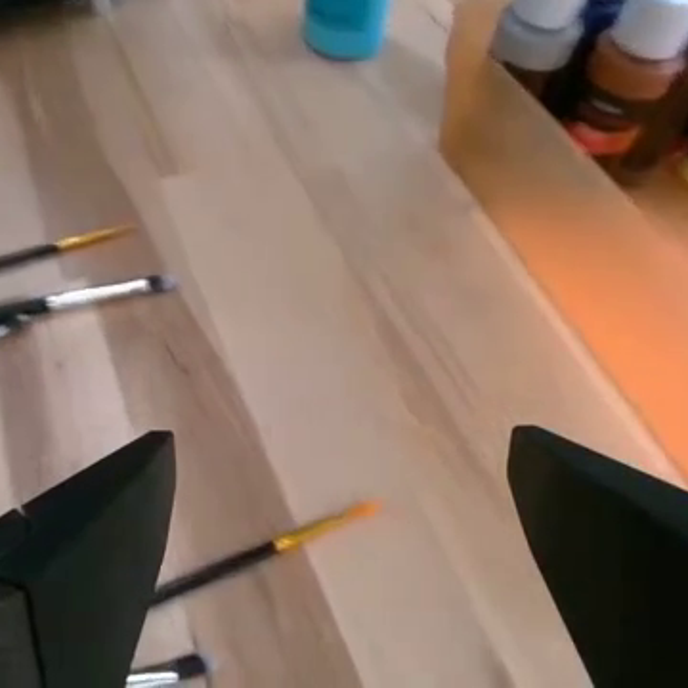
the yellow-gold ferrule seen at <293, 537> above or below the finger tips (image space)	below
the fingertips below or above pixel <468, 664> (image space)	above
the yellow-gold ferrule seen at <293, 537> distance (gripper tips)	111 mm
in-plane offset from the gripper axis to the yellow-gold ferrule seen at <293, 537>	left 11 mm and down 80 mm
